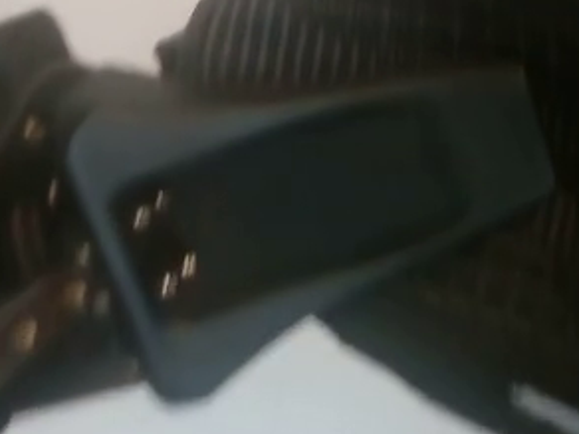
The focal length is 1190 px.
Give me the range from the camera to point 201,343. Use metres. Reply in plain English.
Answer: Around 0.197 m.
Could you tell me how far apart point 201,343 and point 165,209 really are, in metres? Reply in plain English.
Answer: Looks like 0.023 m.
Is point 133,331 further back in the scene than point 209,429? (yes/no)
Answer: no
